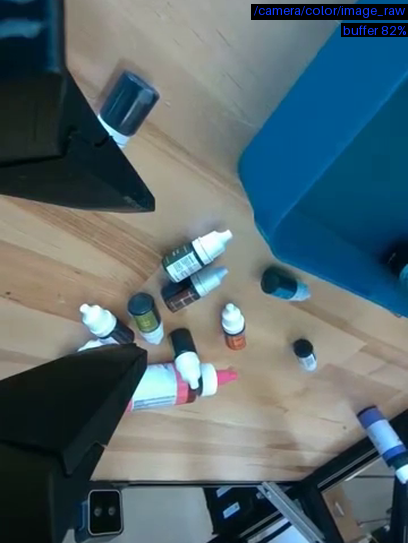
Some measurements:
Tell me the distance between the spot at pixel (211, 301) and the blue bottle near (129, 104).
About 6.9 inches apart.
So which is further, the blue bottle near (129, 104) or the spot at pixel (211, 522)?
The spot at pixel (211, 522) is more distant.
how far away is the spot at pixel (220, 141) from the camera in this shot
Maybe 8.2 inches.
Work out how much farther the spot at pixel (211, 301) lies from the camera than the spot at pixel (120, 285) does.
It's 1.6 inches deeper.
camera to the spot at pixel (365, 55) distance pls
Depth: 6.2 inches.
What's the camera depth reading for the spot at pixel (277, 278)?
Close to 11.2 inches.
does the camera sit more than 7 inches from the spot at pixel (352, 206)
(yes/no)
Yes.
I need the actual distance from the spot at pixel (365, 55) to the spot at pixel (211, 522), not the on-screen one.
It's about 36.0 inches.
